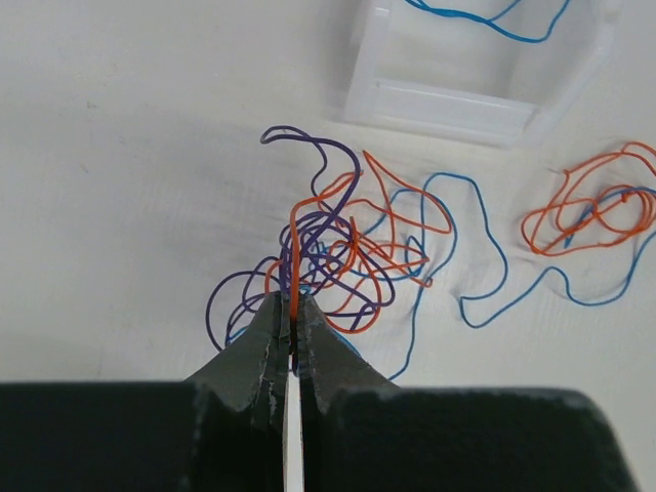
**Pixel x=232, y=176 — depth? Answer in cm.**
28.0 centimeters

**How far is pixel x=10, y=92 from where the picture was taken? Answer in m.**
0.261 meters

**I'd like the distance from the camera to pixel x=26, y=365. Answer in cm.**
27.4 centimeters

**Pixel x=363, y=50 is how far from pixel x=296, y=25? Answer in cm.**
7.2 centimeters

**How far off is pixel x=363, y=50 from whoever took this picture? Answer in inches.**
9.0 inches

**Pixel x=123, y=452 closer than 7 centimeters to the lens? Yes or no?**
yes

